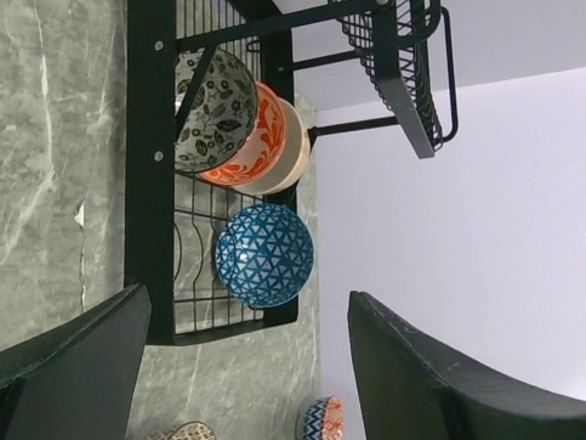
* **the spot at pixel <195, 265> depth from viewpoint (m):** 0.529
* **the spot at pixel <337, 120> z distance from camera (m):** 0.975
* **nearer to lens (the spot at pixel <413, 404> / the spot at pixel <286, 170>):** spot at pixel <413, 404>
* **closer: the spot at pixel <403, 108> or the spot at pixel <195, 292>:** spot at pixel <403, 108>
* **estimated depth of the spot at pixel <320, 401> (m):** 0.768
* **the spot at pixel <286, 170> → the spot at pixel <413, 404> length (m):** 0.450
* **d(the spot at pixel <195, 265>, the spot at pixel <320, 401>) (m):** 0.376
